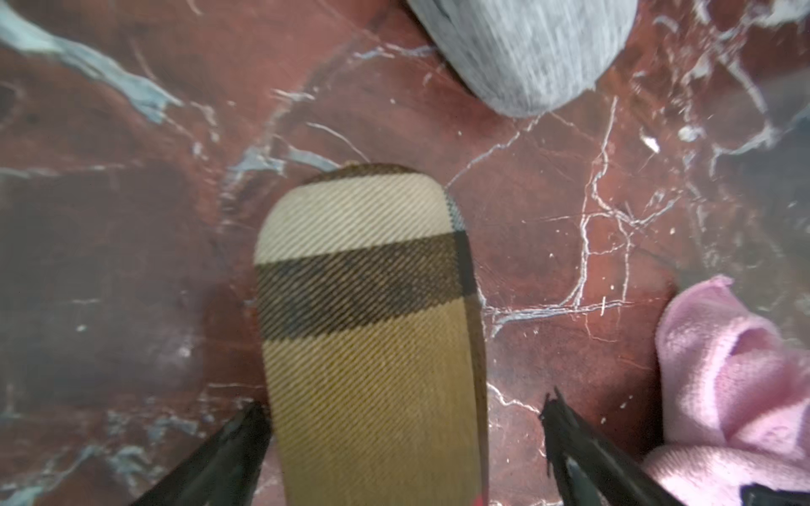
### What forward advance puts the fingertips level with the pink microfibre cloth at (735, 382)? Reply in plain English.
Ignoring sideways offset, the pink microfibre cloth at (735, 382) is ahead of the fingertips along the gripper's axis by 3.2 cm.

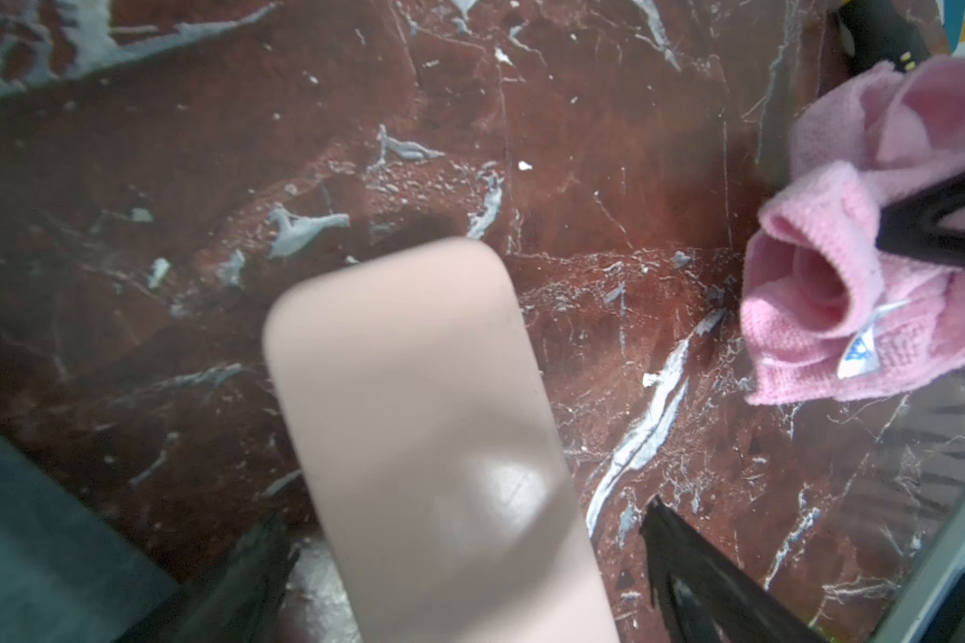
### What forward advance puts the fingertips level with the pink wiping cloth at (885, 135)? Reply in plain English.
Ignoring sideways offset, the pink wiping cloth at (885, 135) is ahead of the fingertips along the gripper's axis by 9.1 cm.

